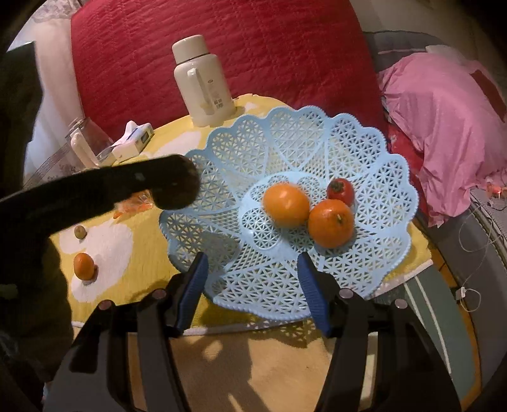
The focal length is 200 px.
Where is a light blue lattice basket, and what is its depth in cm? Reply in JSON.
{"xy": [305, 148], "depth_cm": 21.5}
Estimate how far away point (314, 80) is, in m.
0.802
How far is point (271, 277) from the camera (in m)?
0.139
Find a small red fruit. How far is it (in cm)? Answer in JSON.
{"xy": [340, 189], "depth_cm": 16.3}
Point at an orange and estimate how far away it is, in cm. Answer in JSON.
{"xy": [285, 203], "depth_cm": 15.4}
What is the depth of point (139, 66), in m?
0.709
